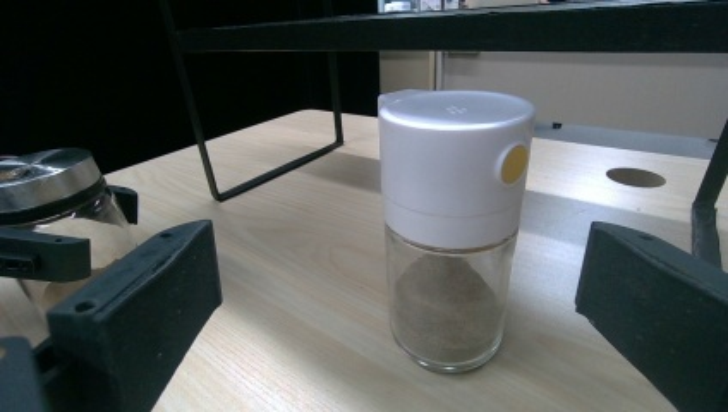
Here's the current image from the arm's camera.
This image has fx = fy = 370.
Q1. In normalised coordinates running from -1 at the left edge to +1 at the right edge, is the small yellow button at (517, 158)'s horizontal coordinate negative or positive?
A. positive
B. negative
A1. A

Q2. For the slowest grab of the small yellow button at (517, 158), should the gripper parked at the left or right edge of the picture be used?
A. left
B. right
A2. A

